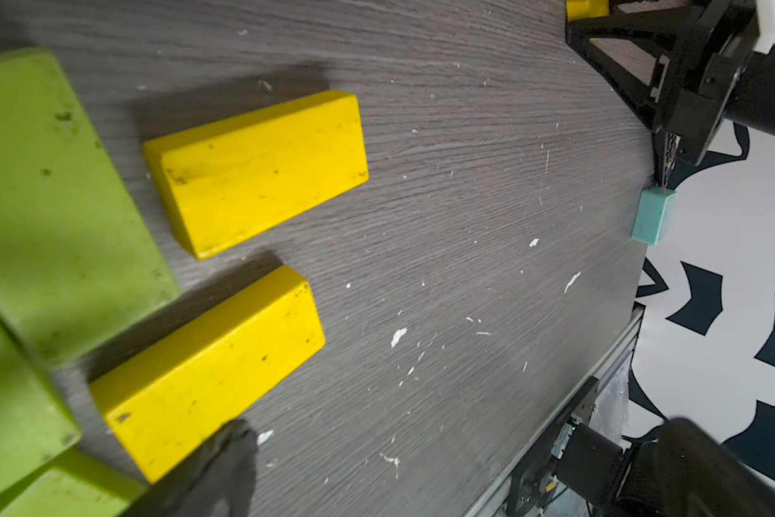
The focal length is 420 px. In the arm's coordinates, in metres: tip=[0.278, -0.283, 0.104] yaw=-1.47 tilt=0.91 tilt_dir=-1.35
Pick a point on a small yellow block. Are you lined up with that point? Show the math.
Small yellow block: pixel (193, 382)
Where the gripper would land if lowered straight down: (273, 318)
Error right in the image ~ -0.026 m
Error up in the image ~ -0.007 m
Image right, in the arm's axes = (cos(yaw), sin(yaw)) = (cos(-1.47), sin(-1.47)) = (0.101, -0.995)
Image up, in the arm's axes = (-sin(yaw), cos(yaw)) = (0.995, 0.101)
Move = error right * image right + error up * image up = -0.026 * (0.101, -0.995) + (-0.007) * (0.995, 0.101) = (-0.010, 0.025) m
Goal = tip + move = (0.278, -0.283) + (-0.010, 0.025) = (0.268, -0.258) m
Distance to move = sqrt((-0.010)**2 + 0.025**2) = 0.027 m
Lined up (within 0.02 m)? 0.027 >= 0.02, so no
